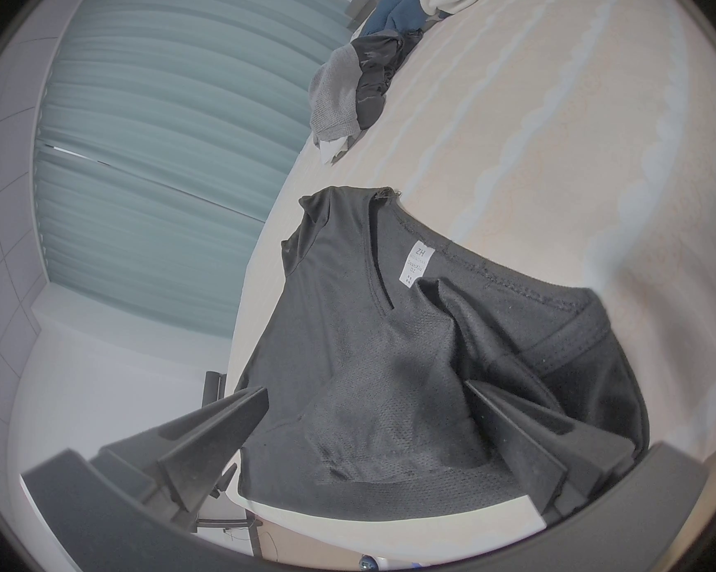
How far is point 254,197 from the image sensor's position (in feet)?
4.799

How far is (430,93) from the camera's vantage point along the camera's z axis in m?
0.182

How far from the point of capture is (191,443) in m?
0.042

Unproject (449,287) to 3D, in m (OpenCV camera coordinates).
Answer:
(0.049, 0.001, 0.110)

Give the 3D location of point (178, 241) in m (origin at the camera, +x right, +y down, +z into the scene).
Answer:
(-1.546, -0.377, 1.474)

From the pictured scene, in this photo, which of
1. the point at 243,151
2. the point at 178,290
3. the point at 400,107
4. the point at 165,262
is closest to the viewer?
the point at 400,107

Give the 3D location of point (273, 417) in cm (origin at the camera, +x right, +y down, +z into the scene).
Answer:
(-12.3, 19.2, 27.2)

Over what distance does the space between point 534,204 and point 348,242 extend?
0.176 meters

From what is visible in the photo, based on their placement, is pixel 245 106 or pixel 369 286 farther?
pixel 245 106

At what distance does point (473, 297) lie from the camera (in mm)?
100

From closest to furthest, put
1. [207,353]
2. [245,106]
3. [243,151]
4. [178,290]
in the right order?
1. [245,106]
2. [243,151]
3. [178,290]
4. [207,353]

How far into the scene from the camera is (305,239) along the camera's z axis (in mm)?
352

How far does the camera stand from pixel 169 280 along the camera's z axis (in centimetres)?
166.2

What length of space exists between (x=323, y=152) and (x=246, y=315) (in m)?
0.690

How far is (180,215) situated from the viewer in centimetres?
134.4

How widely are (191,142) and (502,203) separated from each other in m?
1.781

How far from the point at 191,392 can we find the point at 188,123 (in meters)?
2.430

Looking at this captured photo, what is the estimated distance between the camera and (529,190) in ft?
0.283

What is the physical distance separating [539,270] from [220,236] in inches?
78.94

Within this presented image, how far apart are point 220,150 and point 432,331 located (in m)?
1.718

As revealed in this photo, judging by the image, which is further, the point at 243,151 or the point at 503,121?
the point at 243,151

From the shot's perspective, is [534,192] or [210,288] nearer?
[534,192]

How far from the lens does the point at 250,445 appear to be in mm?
331
